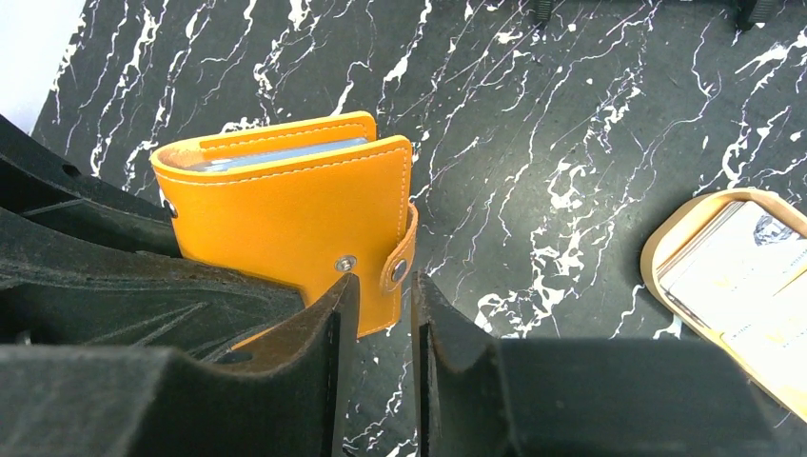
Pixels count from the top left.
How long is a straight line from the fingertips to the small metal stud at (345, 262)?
The gap is 0.6 inches.
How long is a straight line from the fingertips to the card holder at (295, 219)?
The gap is 1.5 inches.
